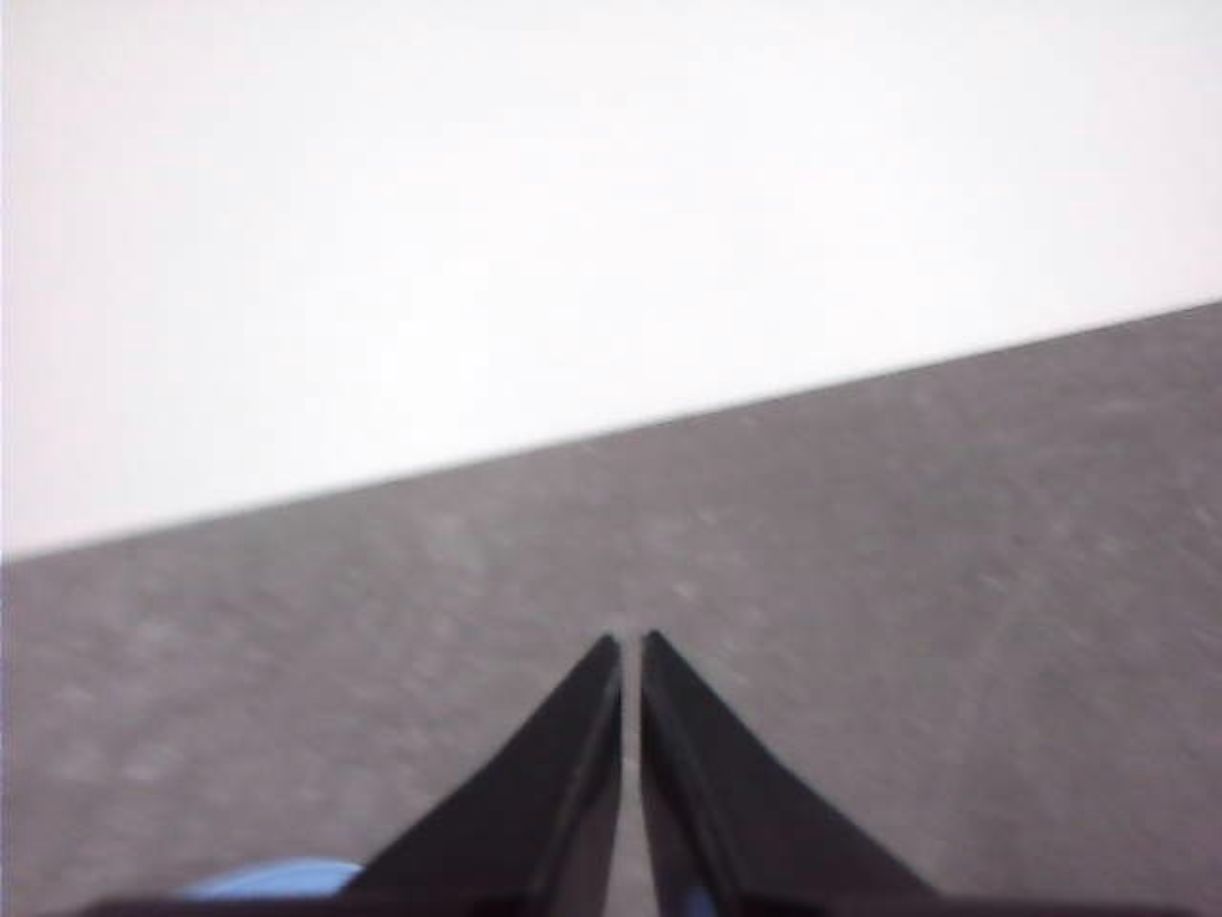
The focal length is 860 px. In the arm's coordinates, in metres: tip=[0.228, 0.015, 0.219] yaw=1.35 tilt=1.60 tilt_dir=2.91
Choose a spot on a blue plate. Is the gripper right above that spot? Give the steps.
Blue plate: pixel (270, 881)
Spot straight below the gripper: below the picture
Gap right in the picture ~ -0.197 m
Gap up in the picture ~ 0.167 m
Picture right, in the arm's axes = (cos(yaw), sin(yaw)) = (cos(1.35), sin(1.35)) = (0.219, 0.976)
Picture up, in the arm's axes = (-sin(yaw), cos(yaw)) = (-0.976, 0.219)
Move = gap right * picture right + gap up * picture up = -0.197 * (0.219, 0.976) + 0.167 * (-0.976, 0.219) = (-0.206, -0.156) m
Goal = tip + move = (0.228, 0.015) + (-0.206, -0.156) = (0.022, -0.141) m
Length of the move = sqrt((-0.206)**2 + (-0.156)**2) = 0.258 m
Lined up (within 0.02 m)? 0.258 >= 0.02, so no
